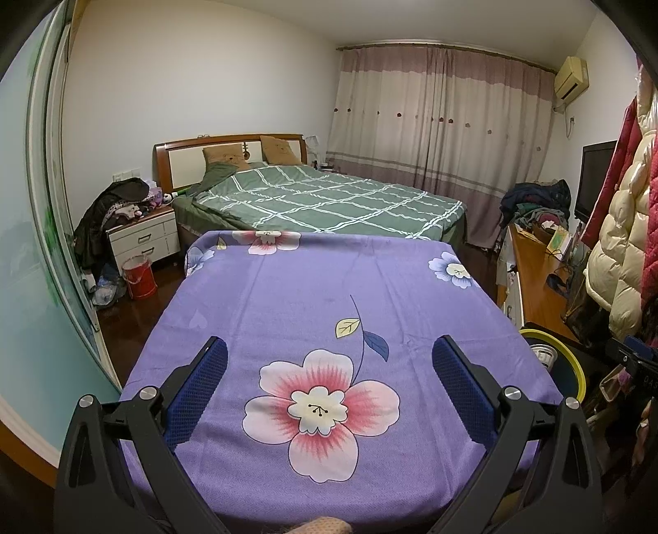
<question>Identify whichever of pixel 236,144 and pixel 415,388 lies farther from the camera.</question>
<answer>The farther one is pixel 236,144.</answer>
<question>Estimate the depth separation of pixel 383,153 relative to pixel 301,176.</question>
<answer>0.6 metres.</answer>
<question>What is the depth value of pixel 182,218?</question>
<answer>1.7 metres from the camera.</answer>
<question>Which object, pixel 453,177 or pixel 269,186, has more distance to the camera?</question>
<answer>The farther one is pixel 453,177.</answer>
<question>So how far is pixel 182,218 from pixel 269,186?</question>
<answer>Roughly 0.8 metres in a straight line.</answer>
